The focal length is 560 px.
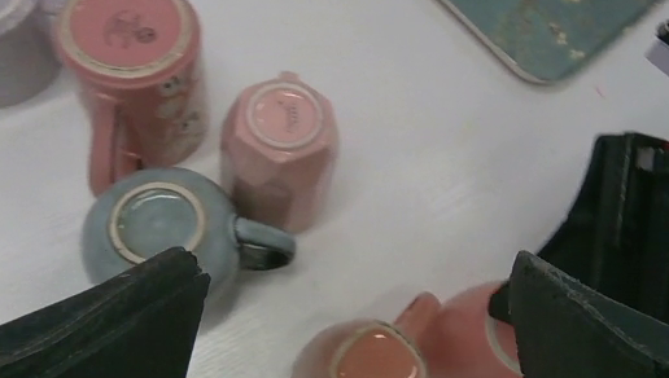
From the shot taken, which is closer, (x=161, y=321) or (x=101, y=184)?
(x=161, y=321)

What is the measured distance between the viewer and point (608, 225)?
23.2cm

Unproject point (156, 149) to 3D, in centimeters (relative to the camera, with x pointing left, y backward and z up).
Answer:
(12.7, -41.2, 2.8)

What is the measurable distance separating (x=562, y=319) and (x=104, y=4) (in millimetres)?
342

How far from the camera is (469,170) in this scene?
0.48 meters

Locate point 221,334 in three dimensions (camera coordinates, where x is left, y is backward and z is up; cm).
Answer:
(7.9, -39.8, -10.2)

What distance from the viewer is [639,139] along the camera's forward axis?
0.746 ft

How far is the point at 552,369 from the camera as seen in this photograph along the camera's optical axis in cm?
10.8

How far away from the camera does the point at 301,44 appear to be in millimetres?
507

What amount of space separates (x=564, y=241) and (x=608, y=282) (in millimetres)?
30

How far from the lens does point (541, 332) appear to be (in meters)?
0.12

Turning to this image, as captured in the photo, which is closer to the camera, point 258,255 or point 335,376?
point 335,376

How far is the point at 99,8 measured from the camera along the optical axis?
1.161 feet

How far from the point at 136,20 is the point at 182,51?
3.7cm

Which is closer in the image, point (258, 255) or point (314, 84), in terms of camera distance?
point (258, 255)

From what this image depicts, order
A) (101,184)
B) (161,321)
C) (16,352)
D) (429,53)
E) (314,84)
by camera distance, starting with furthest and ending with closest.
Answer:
(429,53) > (314,84) > (101,184) > (161,321) > (16,352)

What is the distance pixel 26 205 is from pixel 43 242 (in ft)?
0.10

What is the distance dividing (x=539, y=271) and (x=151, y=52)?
11.60 inches

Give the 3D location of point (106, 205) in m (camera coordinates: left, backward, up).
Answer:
(0.133, -0.338, -0.010)

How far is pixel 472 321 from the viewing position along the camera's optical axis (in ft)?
1.07

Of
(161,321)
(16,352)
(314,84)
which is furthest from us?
(314,84)

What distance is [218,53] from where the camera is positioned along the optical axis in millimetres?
490

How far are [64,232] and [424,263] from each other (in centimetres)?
26.6
